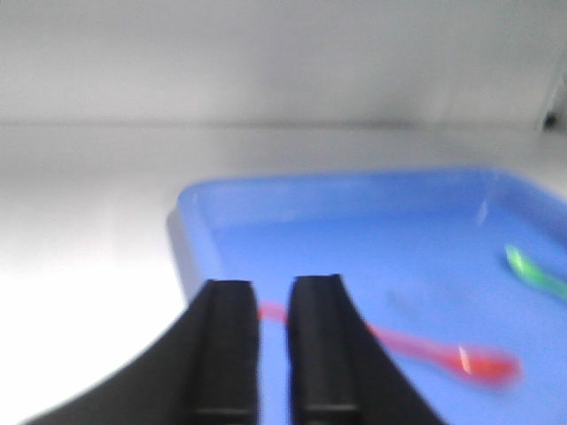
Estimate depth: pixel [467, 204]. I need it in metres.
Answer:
approx. 0.419 metres
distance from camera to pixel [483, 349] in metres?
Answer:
approx. 0.254 metres
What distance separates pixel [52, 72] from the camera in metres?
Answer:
approx. 0.460 metres
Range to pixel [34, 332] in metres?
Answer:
approx. 0.238 metres
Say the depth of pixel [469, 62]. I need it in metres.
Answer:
approx. 0.616 metres
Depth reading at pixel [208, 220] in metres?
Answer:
approx. 0.322 metres
